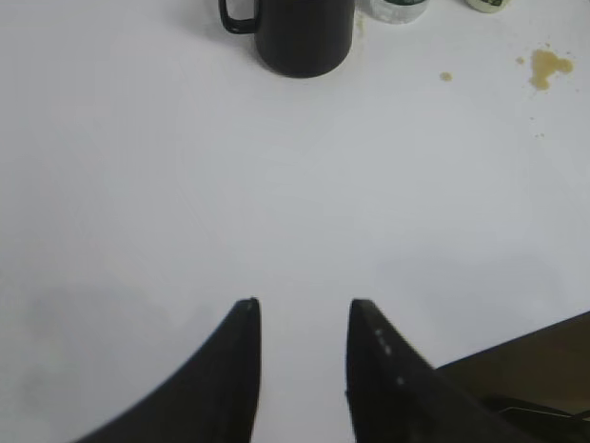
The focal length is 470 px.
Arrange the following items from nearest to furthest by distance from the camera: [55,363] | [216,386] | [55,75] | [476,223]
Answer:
[216,386], [55,363], [476,223], [55,75]

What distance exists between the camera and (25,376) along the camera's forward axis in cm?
31.4

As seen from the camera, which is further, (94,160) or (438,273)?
(94,160)

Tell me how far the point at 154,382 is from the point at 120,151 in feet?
0.616

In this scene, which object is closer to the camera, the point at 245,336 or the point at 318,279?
the point at 245,336

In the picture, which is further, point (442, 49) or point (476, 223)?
point (442, 49)

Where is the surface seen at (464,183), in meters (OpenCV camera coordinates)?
(0.137, -0.031, 0.380)

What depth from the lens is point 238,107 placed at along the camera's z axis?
409mm

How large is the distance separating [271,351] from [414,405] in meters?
0.258

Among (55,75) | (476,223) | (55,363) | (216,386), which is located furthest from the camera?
(55,75)

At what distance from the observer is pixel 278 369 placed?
0.318 metres

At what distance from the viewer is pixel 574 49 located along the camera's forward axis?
0.443 meters

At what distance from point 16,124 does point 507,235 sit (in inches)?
16.16

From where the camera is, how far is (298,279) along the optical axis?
344 millimetres

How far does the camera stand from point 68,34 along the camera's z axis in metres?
0.441

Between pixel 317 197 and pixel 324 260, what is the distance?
0.174 feet

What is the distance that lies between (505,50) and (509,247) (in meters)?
0.201

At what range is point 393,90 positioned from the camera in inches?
16.50

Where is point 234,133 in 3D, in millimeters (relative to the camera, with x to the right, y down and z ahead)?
(-52, -75, 397)

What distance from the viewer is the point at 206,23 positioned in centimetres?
45.0

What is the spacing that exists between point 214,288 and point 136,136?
0.151 metres

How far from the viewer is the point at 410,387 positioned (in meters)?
0.079

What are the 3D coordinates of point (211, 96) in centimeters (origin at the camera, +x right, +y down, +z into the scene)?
(-7.4, -11.1, 41.3)
